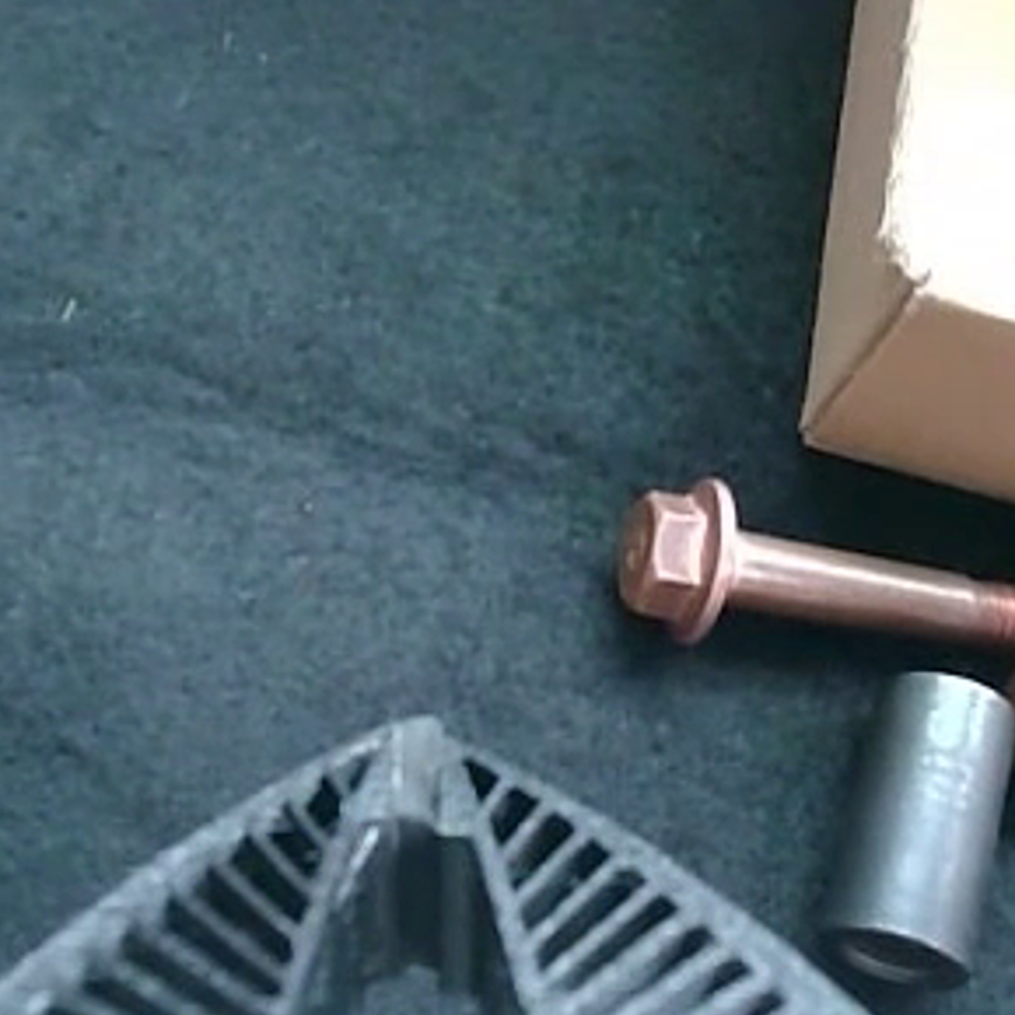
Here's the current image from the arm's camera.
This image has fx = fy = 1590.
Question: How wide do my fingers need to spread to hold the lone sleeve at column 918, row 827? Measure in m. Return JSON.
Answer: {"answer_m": 0.017}

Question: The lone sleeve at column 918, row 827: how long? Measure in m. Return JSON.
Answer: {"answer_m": 0.035}

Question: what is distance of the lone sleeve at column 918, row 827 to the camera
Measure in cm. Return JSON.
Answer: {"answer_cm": 17.6}

